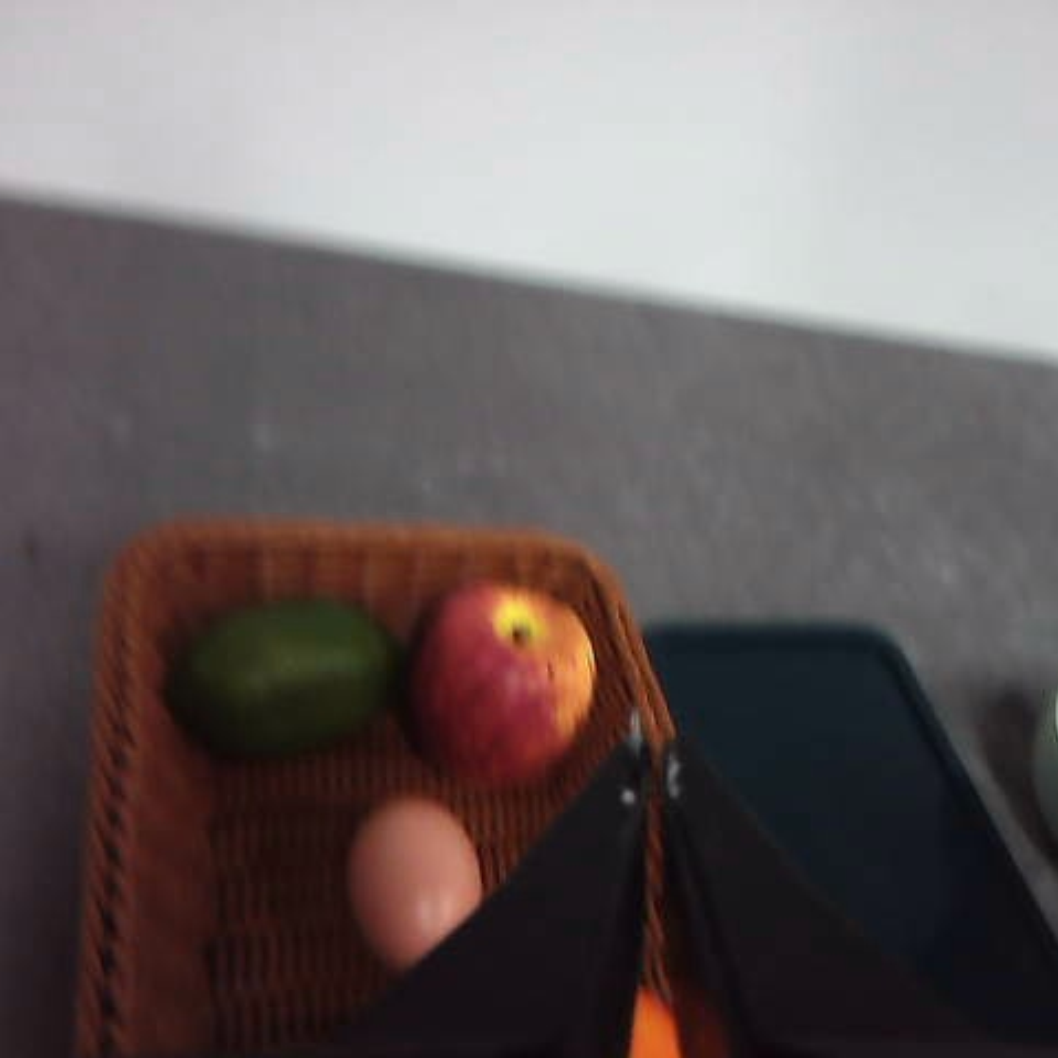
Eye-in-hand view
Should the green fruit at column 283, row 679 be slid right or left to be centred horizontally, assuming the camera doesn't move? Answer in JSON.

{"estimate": "right"}

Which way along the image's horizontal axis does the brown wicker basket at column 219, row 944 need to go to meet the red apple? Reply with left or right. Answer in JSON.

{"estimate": "right"}

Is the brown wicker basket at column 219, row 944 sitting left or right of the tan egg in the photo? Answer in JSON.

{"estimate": "left"}

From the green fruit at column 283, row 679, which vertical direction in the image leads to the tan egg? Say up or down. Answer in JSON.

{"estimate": "down"}

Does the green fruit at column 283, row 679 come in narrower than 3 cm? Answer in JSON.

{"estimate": false}

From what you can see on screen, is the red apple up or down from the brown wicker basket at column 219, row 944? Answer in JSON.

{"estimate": "up"}

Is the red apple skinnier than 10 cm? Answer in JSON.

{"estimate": true}

